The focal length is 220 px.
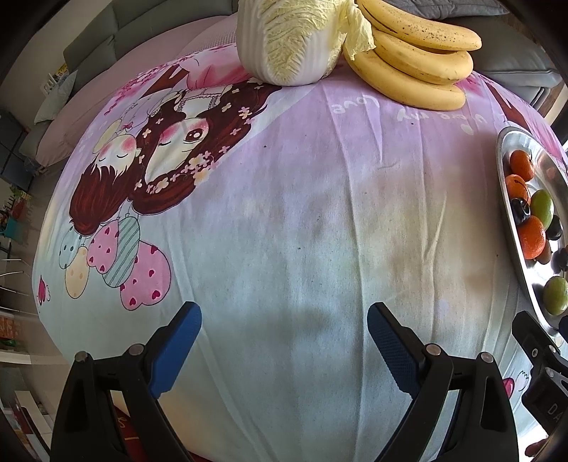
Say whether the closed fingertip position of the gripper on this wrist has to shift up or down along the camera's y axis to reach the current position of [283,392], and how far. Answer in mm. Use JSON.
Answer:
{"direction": "down", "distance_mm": 64}

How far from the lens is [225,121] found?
0.653 ft

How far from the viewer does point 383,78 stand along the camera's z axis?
15.6 centimetres

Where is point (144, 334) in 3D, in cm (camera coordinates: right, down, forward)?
(-11.9, 7.8, 14.8)

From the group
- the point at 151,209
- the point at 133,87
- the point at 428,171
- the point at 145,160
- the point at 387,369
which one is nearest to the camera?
the point at 387,369

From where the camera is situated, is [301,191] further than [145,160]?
No

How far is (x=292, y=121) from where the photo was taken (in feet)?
0.59

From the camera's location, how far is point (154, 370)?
2.30 inches

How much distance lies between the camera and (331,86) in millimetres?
188

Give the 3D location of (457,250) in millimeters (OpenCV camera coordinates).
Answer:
(133, 5, 128)

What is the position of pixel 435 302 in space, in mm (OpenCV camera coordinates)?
(106, 41, 121)

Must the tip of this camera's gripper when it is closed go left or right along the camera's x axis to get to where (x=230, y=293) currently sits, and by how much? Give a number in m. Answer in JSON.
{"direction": "left", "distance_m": 0.037}

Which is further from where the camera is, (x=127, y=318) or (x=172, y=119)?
(x=172, y=119)

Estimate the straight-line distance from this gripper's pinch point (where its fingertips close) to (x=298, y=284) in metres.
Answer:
0.02

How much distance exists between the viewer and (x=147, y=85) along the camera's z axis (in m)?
0.27

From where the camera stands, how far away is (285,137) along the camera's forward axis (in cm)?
17.7

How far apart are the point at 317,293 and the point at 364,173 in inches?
3.87

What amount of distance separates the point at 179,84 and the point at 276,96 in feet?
0.60

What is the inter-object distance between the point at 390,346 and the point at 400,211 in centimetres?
10.1

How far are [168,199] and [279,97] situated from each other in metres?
0.15

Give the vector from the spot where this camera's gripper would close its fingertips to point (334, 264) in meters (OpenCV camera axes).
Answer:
(0.035, -0.021, 0.011)

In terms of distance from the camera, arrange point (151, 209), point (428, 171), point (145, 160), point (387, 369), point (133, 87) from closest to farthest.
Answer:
point (387, 369) → point (428, 171) → point (151, 209) → point (145, 160) → point (133, 87)

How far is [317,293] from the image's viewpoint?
13.8 cm

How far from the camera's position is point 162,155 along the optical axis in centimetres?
20.1

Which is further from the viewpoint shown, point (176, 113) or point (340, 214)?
point (176, 113)

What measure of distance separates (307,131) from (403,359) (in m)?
0.18

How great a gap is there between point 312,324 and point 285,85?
240 mm
